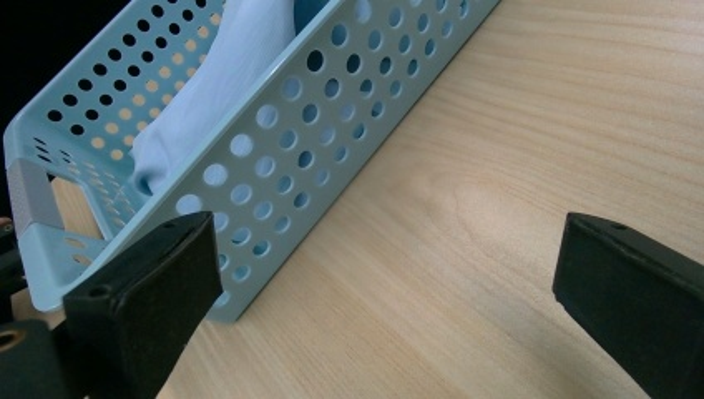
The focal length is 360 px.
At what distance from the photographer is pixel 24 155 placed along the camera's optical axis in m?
0.211

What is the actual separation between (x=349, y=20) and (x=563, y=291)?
0.405ft

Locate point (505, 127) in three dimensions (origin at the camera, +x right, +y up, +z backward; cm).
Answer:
(7.5, 3.5, -17.5)

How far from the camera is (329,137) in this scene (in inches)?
6.76

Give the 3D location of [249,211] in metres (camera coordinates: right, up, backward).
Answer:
(-0.044, -0.006, -0.157)

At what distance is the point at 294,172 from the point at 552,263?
11.3 cm

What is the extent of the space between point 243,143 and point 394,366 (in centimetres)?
10.7

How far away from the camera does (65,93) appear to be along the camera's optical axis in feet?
0.828

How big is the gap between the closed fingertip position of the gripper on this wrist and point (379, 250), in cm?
6.3

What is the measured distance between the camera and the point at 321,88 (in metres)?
0.153

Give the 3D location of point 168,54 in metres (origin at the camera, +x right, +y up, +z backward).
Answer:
(-0.144, 0.114, -0.283)

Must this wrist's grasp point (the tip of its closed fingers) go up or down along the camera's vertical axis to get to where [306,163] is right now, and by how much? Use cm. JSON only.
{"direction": "up", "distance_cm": 2.3}

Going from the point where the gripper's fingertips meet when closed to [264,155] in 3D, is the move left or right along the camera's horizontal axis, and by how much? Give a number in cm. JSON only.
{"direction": "left", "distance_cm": 4.5}

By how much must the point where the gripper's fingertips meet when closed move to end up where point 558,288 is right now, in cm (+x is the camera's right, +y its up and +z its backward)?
(4.3, -1.6, 2.2)

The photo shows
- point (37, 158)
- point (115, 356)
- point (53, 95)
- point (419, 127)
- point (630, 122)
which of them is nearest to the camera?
point (115, 356)

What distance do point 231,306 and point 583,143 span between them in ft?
0.585

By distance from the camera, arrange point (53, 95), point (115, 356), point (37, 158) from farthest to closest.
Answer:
1. point (53, 95)
2. point (37, 158)
3. point (115, 356)

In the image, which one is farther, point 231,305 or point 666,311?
point 231,305

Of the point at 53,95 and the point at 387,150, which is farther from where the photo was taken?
the point at 53,95

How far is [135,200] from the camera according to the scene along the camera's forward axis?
26.4 cm

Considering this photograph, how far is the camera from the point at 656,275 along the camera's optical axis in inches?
2.51

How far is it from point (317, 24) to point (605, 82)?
133 millimetres

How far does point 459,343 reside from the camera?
0.139 meters

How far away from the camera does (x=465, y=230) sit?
0.523 ft

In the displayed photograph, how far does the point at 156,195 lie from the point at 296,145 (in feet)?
0.194

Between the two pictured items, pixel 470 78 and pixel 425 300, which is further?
pixel 470 78

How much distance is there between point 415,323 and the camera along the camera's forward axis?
0.149 metres
